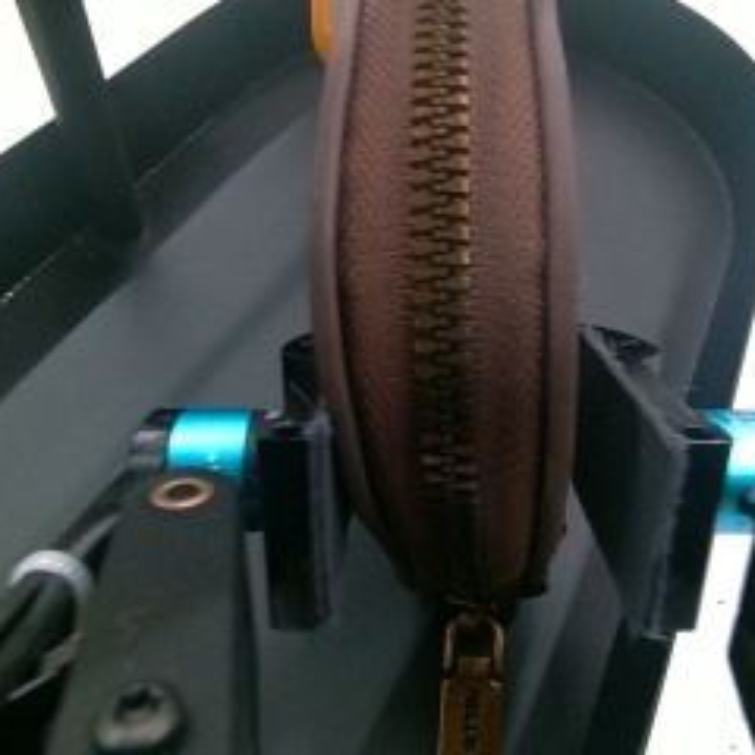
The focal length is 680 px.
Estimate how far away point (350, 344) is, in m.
0.073
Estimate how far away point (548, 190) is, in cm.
6.9
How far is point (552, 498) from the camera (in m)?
0.077
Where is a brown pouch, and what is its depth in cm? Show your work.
Position in the image: (445, 224)
Edges: (313, 301), (574, 301)
Span in pixels = 574 - 313 = 261 px
Real span ≈ 2.7 cm
Distance from the camera = focal length · real span / span in pixels = 680 · 2.7 / 261 = 7.0 cm
